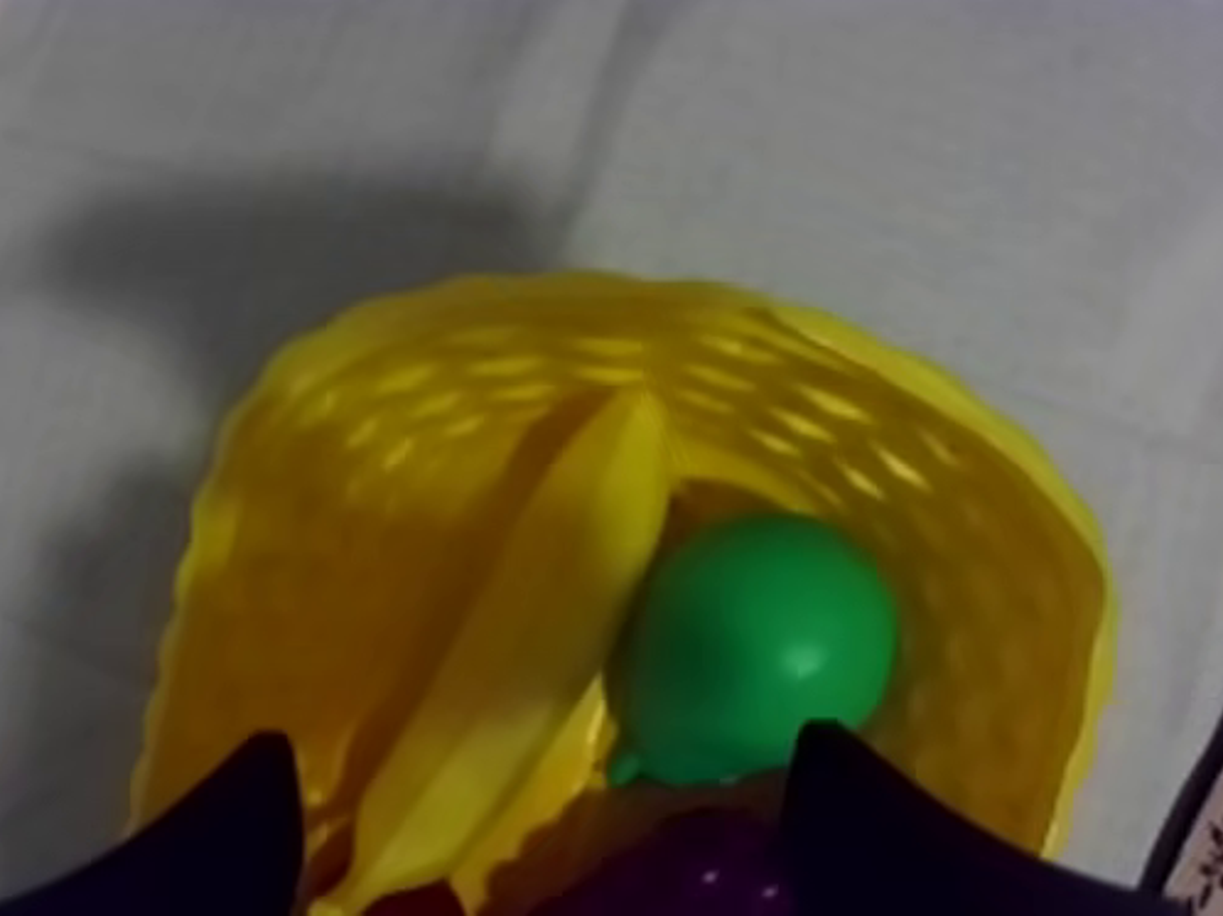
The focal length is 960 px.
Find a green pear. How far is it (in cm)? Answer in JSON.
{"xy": [757, 644], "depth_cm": 22.3}
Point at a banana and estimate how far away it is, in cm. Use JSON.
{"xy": [524, 632], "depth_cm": 23.8}
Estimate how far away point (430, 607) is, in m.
0.249
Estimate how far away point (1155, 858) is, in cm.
27.0
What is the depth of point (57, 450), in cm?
31.4
